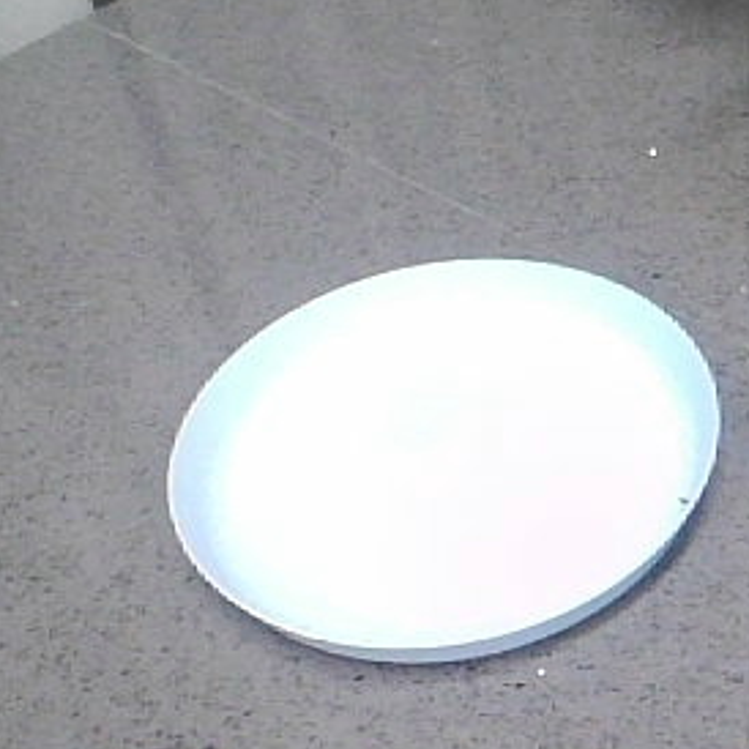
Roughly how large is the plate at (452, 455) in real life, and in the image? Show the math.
Real span ≈ 18.0 cm
Edge pixels: (170, 460), (712, 460)
Span in pixels = 712 - 170 = 542 px
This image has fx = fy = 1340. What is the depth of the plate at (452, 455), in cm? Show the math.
Depth = focal length × real span / span in pixels = 1340 × 18.0 / 542 = 44.5 cm
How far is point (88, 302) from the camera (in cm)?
55.2
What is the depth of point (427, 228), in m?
0.56
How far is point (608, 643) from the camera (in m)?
0.40
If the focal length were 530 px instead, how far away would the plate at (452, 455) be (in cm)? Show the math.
Depth = focal length × real span / span in pixels = 530 × 18.0 / 542 = 17.6 cm
